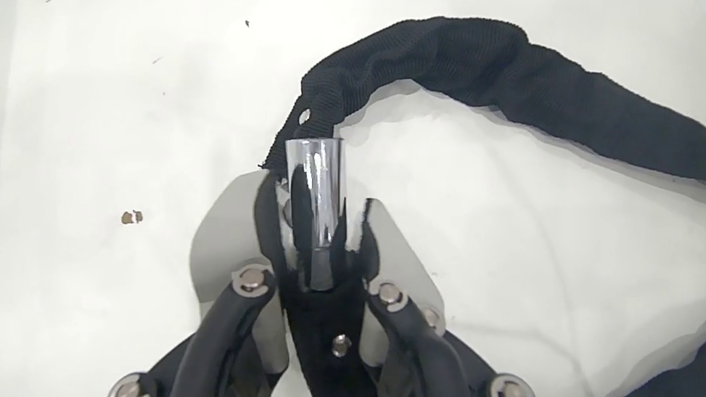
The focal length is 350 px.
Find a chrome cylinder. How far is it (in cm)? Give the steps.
Position in the image: (315, 162)
Edge pixels: (314, 139), (323, 290)
Size in the image = √((323 − 314)² + (290 − 139)²) = 151 px
True size ≈ 4.9 cm
Depth = focal length × true size ÷ size in the image = 350 × 4.9 ÷ 151 = 11.4 cm
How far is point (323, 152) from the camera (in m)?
0.114
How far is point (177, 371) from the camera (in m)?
0.070
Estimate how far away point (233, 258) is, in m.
0.093
